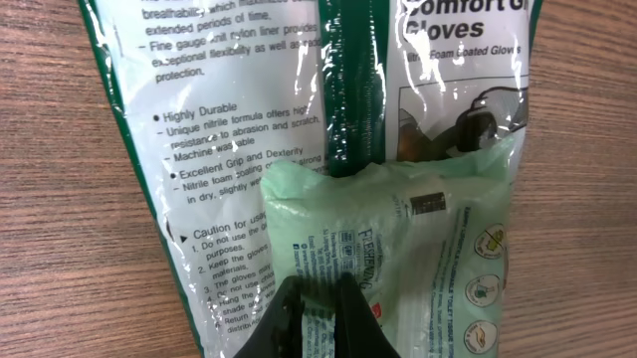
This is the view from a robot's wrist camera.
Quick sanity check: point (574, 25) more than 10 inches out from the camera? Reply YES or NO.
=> NO.
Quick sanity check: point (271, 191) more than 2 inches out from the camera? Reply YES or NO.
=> YES.
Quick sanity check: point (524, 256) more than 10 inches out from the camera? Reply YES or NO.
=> NO.
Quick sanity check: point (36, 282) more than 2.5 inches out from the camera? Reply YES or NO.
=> YES.
